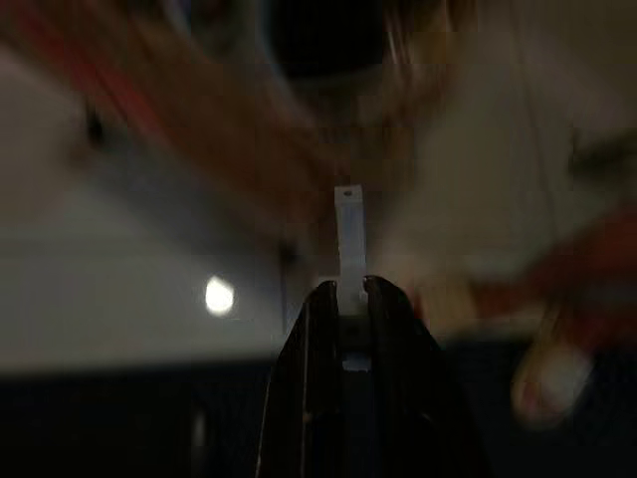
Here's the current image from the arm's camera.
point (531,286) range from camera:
82.7 centimeters.
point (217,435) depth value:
67.6 centimeters.
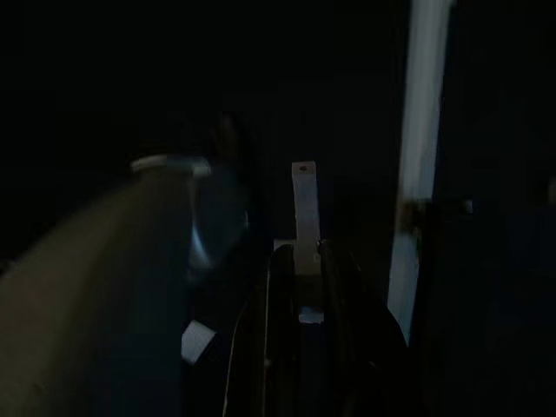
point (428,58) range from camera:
56.1 centimeters.
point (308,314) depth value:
9.1 centimeters.
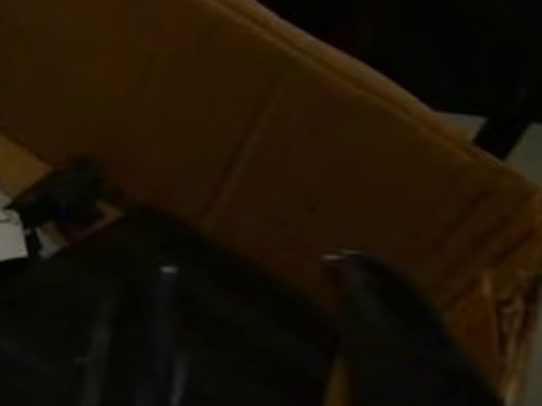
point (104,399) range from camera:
7.5 centimeters.
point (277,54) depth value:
27.6 centimeters.
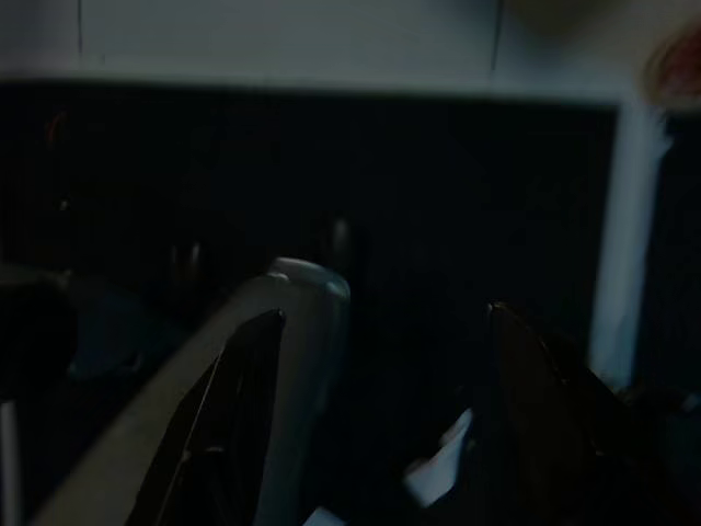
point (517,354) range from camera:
9.1 centimeters.
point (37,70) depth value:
81.0 centimeters.
